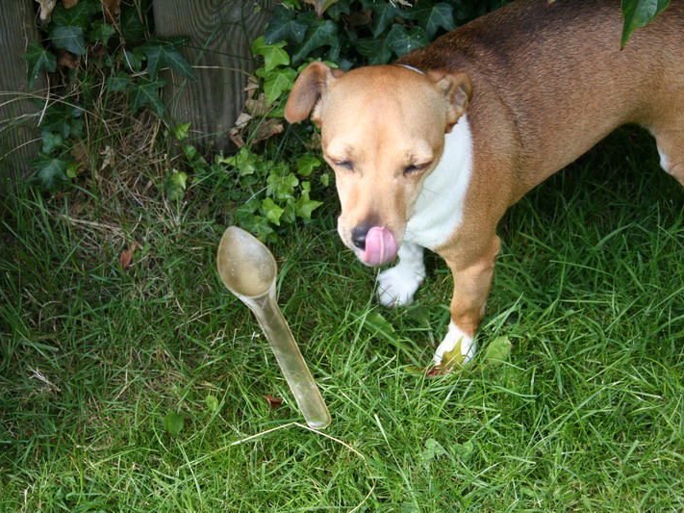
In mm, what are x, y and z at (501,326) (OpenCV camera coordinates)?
(612, 269, 3143)

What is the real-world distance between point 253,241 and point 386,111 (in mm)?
709

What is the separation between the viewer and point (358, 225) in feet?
7.79

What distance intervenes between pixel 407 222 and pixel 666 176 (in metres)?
1.50

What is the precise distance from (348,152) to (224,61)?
3.78 ft

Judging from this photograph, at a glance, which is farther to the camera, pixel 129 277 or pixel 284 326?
pixel 129 277

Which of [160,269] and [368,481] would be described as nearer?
[368,481]

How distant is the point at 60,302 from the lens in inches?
128

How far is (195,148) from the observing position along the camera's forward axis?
11.5 ft

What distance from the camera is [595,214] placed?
3.49m

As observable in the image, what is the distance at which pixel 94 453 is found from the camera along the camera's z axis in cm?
291

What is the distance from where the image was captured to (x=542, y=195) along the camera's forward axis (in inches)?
139

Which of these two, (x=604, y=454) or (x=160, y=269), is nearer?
(x=604, y=454)

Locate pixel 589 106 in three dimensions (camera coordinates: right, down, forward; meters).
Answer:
(0.86, -0.52, 2.85)

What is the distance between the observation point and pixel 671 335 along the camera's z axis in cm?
306

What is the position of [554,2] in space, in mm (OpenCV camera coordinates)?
(740, -884, 2856)

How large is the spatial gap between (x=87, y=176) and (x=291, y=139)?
875 mm

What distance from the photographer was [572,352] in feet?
10.1

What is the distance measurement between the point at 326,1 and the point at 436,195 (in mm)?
700

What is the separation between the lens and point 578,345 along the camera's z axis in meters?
3.10

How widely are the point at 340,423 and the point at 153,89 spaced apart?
1.47m
